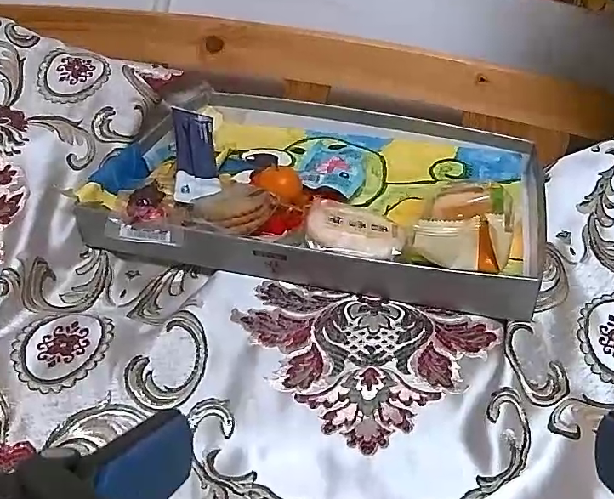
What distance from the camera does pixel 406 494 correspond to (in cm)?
31.7

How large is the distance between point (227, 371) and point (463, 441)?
14.5 centimetres

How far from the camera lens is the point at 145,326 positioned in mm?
395

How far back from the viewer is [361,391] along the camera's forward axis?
374 millimetres

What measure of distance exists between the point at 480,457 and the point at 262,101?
1.440ft

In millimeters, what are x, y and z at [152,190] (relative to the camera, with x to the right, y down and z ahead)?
(-124, -46, 492)

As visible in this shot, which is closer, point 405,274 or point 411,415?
point 411,415

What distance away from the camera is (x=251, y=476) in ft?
1.06

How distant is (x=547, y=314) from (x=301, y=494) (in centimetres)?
21.0

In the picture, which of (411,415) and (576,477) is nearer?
(576,477)

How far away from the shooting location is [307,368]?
1.265 ft

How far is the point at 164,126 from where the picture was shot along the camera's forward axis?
59.2cm

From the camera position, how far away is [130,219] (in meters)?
0.44

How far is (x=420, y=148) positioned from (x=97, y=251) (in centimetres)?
32.1

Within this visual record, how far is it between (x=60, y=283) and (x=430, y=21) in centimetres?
47.4

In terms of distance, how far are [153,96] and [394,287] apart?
13.11 inches

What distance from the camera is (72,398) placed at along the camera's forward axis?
0.34 m

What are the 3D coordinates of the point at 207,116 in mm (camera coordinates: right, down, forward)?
(-101, -131, 612)

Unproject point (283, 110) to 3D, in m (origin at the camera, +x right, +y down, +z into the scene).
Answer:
(-0.026, -0.144, 0.643)

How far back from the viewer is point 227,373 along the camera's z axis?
37.2cm

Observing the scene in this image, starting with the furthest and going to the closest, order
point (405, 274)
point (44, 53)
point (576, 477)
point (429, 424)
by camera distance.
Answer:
point (44, 53) → point (405, 274) → point (429, 424) → point (576, 477)

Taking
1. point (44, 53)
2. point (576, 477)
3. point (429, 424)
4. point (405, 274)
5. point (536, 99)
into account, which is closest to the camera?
point (576, 477)

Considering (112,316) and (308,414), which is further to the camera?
(112,316)
